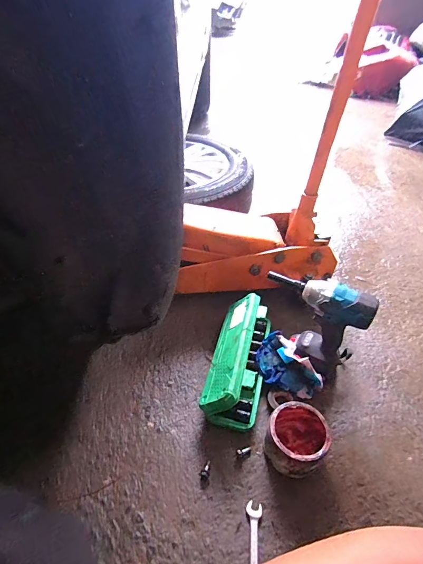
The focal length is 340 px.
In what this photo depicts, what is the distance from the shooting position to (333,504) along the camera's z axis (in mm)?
566

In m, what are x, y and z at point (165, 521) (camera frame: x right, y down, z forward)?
(-0.073, 0.385, 0.543)

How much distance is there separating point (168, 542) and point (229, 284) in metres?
0.545

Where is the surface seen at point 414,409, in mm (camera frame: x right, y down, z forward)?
(418, 262, 694)

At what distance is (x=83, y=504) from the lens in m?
0.557

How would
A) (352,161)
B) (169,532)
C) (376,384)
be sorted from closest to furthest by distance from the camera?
(169,532) → (376,384) → (352,161)

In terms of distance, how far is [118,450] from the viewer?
2.047 ft

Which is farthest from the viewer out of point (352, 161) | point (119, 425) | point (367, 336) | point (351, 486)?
point (352, 161)

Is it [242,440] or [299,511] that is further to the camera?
[242,440]

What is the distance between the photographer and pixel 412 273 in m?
0.999

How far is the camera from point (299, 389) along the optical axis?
69.8cm

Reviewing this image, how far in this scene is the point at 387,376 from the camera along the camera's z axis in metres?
0.748

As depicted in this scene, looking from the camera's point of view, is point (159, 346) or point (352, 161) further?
point (352, 161)

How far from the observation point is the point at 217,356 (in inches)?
27.89

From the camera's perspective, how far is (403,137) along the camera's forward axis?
5.831 feet

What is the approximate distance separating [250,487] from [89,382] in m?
0.386

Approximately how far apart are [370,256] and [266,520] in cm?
79.7

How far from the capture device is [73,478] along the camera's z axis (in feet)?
1.917

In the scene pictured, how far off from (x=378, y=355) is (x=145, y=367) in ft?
1.767

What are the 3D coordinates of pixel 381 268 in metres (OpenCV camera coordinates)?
(0.513, -0.041, 1.022)

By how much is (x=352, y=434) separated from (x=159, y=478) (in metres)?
0.372

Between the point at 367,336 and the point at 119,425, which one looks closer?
the point at 119,425

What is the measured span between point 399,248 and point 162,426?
3.021 feet
